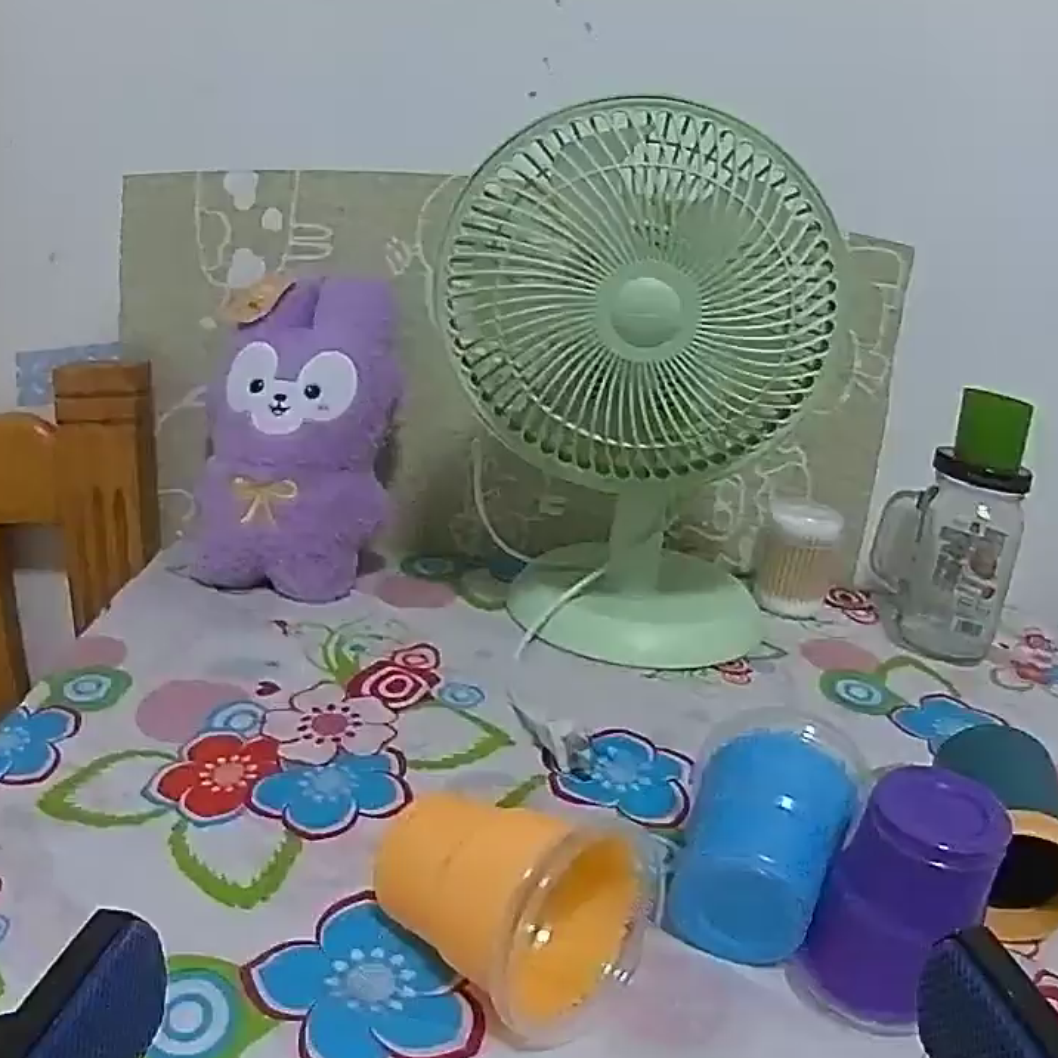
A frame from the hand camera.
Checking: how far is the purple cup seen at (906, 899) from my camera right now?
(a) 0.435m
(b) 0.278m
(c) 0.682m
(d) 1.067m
b
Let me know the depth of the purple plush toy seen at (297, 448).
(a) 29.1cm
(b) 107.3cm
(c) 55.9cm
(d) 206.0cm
c
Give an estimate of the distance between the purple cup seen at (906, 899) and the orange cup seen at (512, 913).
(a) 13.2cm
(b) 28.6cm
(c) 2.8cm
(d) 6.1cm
a
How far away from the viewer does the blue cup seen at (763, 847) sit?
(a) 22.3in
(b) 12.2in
b
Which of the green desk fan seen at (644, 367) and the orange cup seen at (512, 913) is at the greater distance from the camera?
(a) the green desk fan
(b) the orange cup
a
